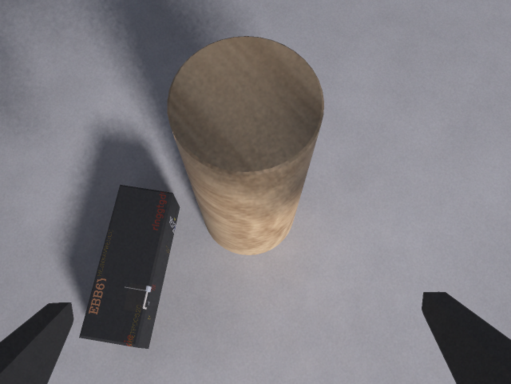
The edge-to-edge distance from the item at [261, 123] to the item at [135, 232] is 0.9 centimeters.
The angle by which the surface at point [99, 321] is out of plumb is 90 degrees.
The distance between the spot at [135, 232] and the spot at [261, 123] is 7.5 centimeters.
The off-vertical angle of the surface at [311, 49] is 90 degrees.
